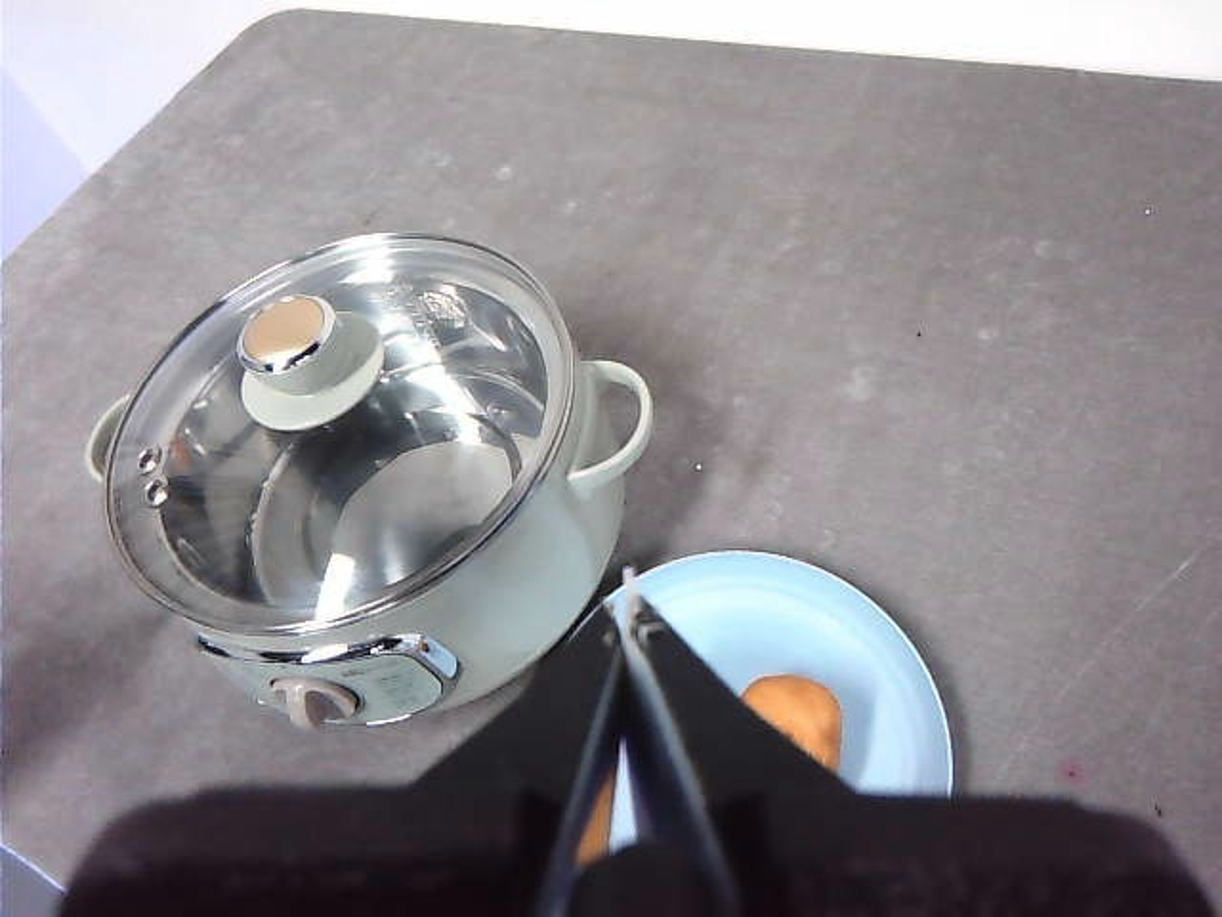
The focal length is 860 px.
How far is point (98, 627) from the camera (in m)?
0.550
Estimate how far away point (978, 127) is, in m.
0.648
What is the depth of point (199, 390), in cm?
46.4
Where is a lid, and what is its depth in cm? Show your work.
Location: (363, 371)
Edges: (131, 570), (546, 294)
Size in the image = sqrt((546 - 131)**2 + (570 - 294)**2) = 498 px
True size ~ 23.7 cm
Distance from the camera = focal length * true size / size in the image = 860 * 23.7 / 498 = 40.9 cm
